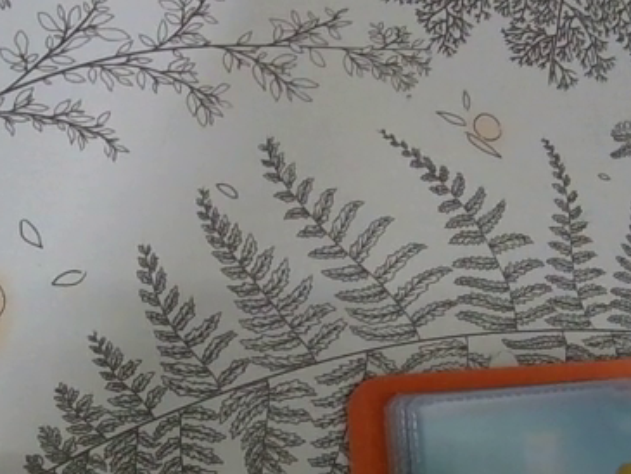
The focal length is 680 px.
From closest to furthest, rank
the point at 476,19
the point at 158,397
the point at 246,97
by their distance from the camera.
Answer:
the point at 158,397 < the point at 246,97 < the point at 476,19

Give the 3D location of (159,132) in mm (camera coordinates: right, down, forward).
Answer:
(-35, -23, 148)

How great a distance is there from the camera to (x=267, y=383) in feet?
0.465

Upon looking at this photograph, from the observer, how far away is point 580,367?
0.511 ft

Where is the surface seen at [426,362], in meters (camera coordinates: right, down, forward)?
(0.025, 0.028, 0.153)

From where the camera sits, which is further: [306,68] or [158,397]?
[306,68]

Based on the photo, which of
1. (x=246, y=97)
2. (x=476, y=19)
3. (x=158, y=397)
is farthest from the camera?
(x=476, y=19)

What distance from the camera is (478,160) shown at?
0.169m

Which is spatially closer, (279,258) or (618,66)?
(279,258)

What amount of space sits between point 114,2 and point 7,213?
55 millimetres

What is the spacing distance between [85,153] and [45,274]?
28 mm

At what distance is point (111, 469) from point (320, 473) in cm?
4.3

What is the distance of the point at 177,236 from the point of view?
14.4 cm

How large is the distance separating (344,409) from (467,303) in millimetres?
39

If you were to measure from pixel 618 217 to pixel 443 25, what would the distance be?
66mm

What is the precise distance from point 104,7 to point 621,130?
0.440 ft

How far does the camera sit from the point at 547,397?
0.147 metres

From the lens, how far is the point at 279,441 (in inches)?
5.49

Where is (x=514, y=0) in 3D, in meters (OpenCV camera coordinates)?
(0.052, -0.062, 0.184)

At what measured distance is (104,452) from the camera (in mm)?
129

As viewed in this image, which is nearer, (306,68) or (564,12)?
(306,68)

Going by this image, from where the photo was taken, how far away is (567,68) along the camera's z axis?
184mm

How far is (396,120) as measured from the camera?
0.166 m
